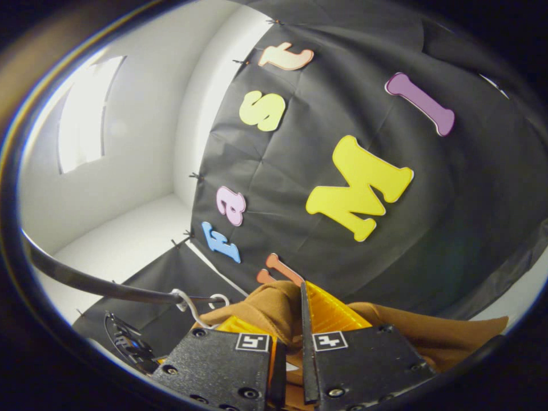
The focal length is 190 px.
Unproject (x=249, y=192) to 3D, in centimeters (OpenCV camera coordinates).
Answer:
(-11.4, -6.8, 86.0)

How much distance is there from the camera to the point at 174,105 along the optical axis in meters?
1.558

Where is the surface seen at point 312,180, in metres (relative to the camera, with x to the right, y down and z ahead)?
(0.141, -0.105, 0.667)

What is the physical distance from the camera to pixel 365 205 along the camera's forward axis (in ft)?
1.872

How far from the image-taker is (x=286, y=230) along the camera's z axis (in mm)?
795

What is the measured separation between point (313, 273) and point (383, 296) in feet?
1.144

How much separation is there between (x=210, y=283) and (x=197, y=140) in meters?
1.377

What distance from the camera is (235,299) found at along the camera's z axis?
0.987m

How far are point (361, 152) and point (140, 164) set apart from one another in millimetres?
2150

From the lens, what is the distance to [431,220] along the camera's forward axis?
1.447 feet

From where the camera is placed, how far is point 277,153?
728 millimetres

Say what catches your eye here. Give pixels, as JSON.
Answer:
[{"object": "rail", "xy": [90, 282]}, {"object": "brown garment", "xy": [438, 337]}]

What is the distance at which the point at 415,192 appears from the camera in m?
0.461

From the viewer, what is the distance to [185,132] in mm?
1643

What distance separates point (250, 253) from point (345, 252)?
0.521 m

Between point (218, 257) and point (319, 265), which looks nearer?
point (319, 265)

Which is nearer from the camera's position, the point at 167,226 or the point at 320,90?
the point at 320,90

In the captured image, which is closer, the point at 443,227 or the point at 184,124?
the point at 443,227
